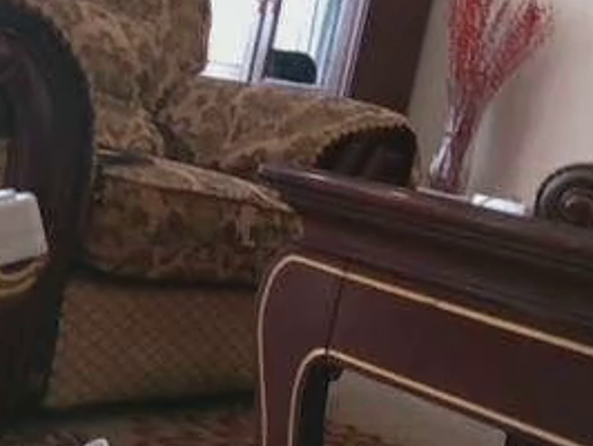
The point at 170,357 sits 156 centimeters from the camera.
As for the point at 324,90 and the point at 241,377, the farther away is the point at 324,90.
Between the point at 417,119 and the point at 197,204, the greater distance from the camera belongs to the point at 417,119.
